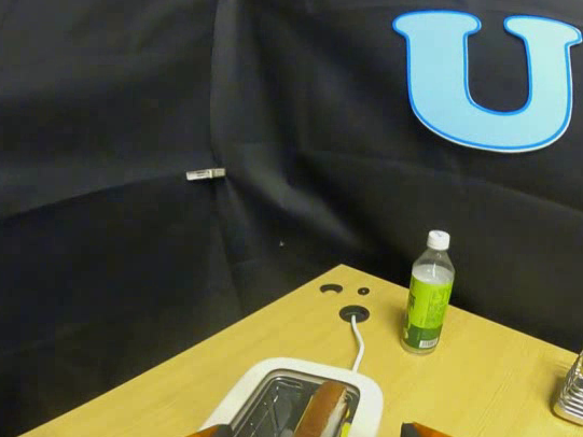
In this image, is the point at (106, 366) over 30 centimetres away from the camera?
Yep

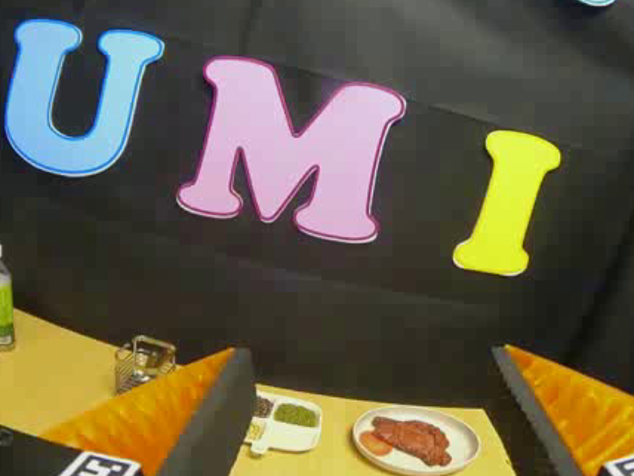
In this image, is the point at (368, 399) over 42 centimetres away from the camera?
Yep

